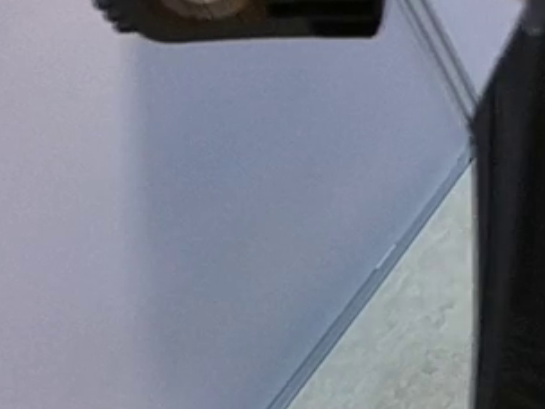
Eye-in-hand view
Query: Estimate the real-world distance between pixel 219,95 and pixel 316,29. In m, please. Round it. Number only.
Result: 0.56
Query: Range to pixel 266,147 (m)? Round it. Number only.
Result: 0.68
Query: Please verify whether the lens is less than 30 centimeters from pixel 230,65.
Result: No
